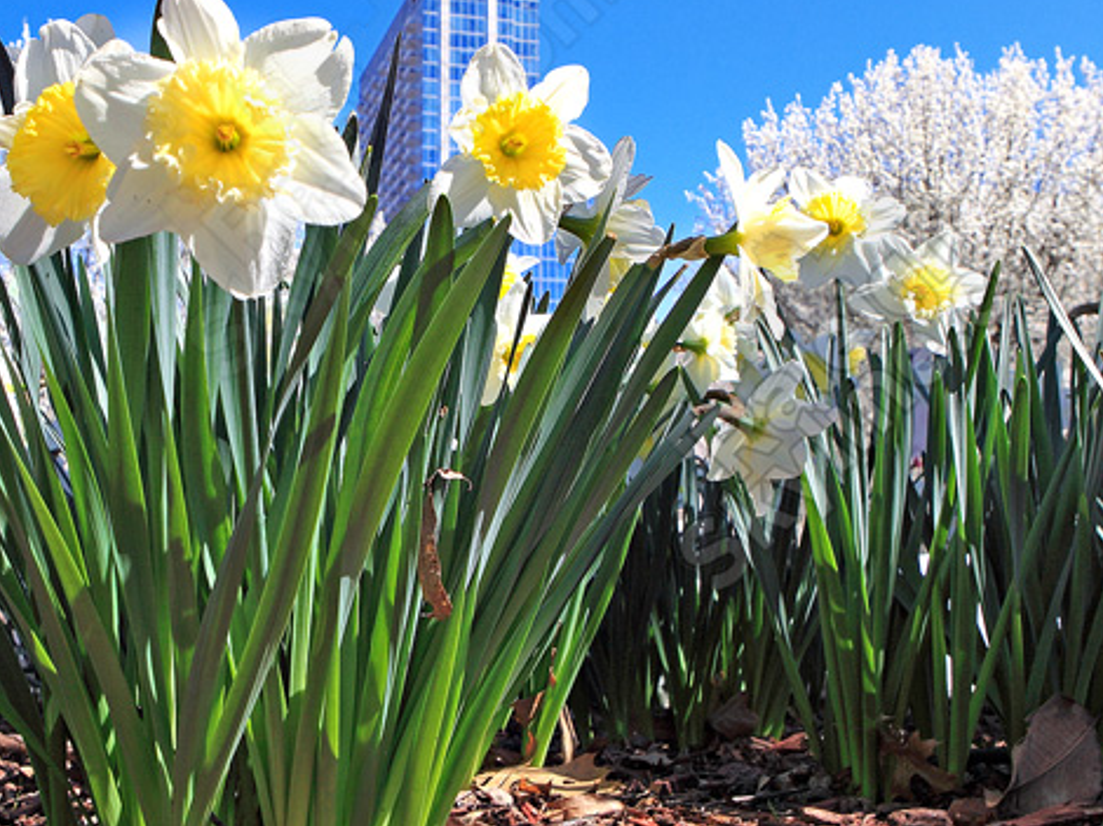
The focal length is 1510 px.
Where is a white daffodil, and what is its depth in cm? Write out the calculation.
Pixel: (224, 137)
Opposite edges: (158, 19), (299, 249)
Apparent size = √((299 - 158)² + (249 - 19)²) = 270 px
Actual size ≈ 8.7 cm
Distance = focal length · actual size / apparent size = 1510 · 8.7 / 270 = 48.7 cm
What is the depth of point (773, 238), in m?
0.642
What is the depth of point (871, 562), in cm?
74.2
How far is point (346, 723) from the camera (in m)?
0.552
